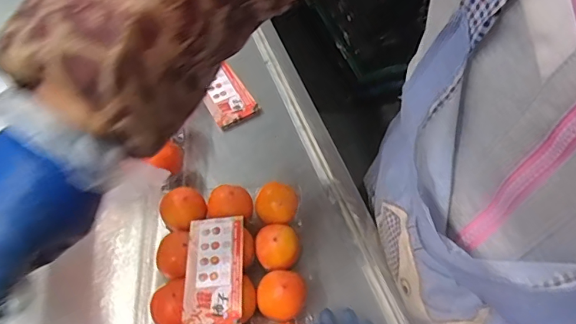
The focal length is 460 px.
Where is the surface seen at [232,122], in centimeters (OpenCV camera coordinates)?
(-6.6, -4.8, 57.0)

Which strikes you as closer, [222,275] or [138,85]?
[138,85]

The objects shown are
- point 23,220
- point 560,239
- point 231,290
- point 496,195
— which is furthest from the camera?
point 231,290

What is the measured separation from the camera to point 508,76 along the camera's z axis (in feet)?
0.680

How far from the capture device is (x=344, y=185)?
507 mm

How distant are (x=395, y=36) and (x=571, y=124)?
1.257 meters

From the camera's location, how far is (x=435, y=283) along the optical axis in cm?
34.7

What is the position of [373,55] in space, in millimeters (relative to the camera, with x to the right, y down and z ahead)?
(264, -329, 1397)

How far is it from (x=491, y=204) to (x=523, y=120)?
56 mm

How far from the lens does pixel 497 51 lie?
8.34 inches

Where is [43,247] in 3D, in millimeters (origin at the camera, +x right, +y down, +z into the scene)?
(-138, 49, 278)

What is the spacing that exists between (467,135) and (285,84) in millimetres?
370

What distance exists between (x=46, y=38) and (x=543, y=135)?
245 mm

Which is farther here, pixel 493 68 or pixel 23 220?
pixel 23 220

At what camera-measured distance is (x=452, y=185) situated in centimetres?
26.2

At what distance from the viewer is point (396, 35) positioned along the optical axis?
4.453ft

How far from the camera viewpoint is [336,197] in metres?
0.511

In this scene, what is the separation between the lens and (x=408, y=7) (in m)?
1.268

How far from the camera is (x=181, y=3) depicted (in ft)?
0.892

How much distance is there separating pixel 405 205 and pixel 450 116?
0.155 metres

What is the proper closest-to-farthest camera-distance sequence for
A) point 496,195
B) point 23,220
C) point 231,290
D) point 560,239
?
1. point 560,239
2. point 496,195
3. point 23,220
4. point 231,290

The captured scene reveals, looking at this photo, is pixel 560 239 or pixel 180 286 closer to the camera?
pixel 560 239

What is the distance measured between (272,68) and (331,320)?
1.125ft
